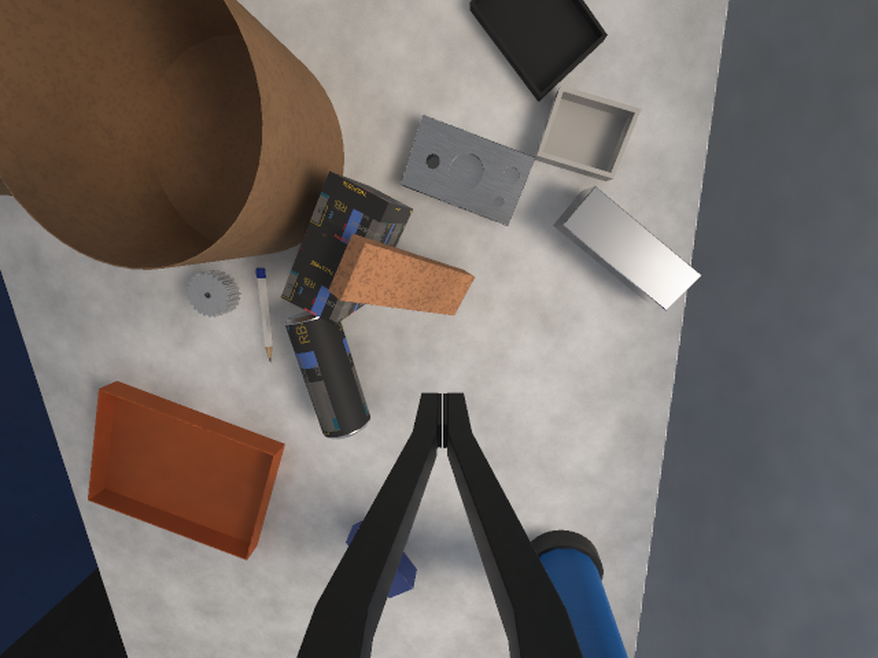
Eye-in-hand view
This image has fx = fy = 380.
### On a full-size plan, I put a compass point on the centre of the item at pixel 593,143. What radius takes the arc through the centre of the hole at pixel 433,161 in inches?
~5.3 in.

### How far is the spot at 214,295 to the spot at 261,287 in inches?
~1.9 in.

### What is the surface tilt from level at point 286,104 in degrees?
~90°.

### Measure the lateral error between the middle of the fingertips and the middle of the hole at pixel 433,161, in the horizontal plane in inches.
~5.2 in.

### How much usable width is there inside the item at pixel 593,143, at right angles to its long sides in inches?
~1.9 in.

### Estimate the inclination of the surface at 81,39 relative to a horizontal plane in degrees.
~90°.

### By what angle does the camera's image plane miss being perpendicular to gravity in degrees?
~16°.

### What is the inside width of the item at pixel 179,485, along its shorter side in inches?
~6.5 in.

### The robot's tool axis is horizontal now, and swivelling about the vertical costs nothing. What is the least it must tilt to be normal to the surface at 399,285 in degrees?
~34°.

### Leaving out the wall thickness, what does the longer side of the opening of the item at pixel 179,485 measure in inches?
~8.5 in.

